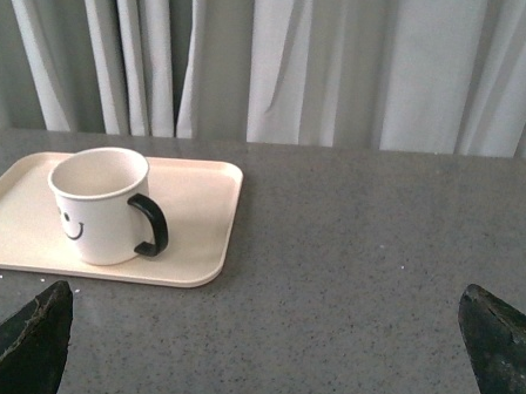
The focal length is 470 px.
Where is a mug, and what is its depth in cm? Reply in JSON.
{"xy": [112, 221], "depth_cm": 42.0}
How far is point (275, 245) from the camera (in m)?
0.486
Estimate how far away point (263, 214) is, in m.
0.533
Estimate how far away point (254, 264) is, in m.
0.462
